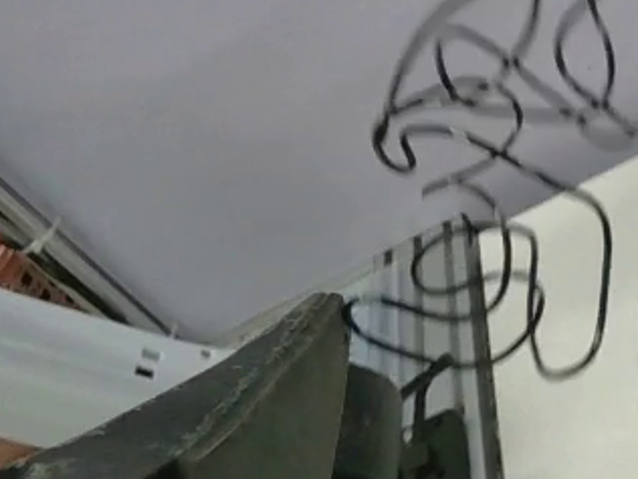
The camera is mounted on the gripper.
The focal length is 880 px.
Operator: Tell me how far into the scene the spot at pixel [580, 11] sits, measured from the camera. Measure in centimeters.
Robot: About 62.2 cm.
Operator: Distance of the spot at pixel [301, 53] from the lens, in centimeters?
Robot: The spot at pixel [301, 53] sits about 66.9 cm away.
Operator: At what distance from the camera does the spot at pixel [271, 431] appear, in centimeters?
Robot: About 10.4 cm from the camera.
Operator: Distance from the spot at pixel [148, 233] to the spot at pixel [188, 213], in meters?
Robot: My estimate is 0.043 m.
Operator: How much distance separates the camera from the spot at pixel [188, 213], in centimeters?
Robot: That's 76.9 cm.
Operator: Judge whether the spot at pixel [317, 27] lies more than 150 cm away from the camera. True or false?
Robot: false
